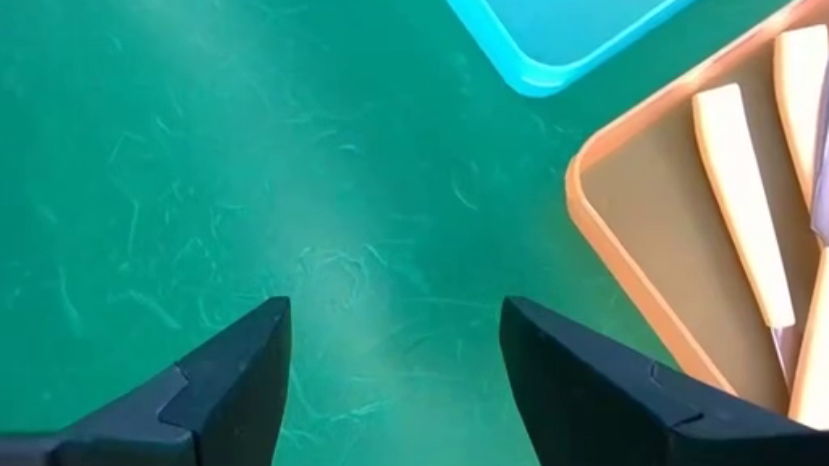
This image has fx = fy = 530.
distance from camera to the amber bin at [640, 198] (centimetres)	25.5
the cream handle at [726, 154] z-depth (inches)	9.5
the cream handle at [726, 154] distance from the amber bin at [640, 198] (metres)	0.040
